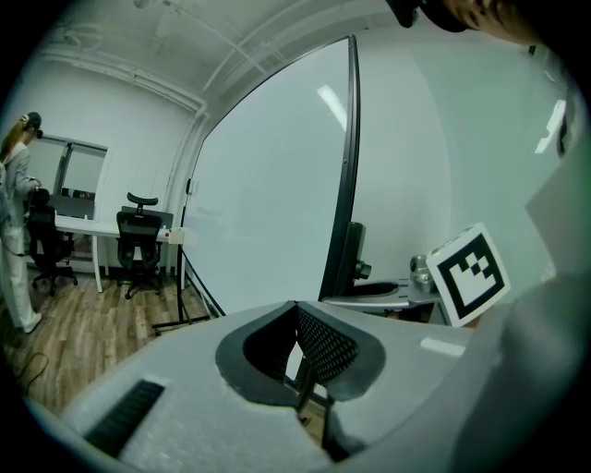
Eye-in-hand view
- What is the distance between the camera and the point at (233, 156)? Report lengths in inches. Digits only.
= 19.1
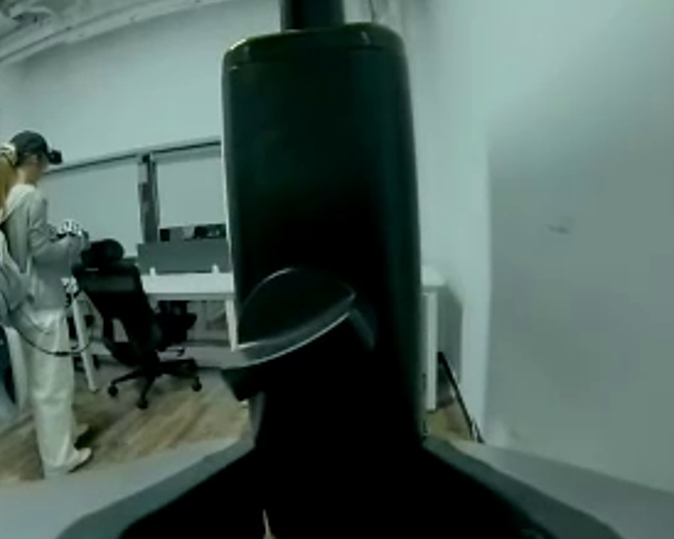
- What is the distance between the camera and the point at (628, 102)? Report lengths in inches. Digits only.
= 19.8
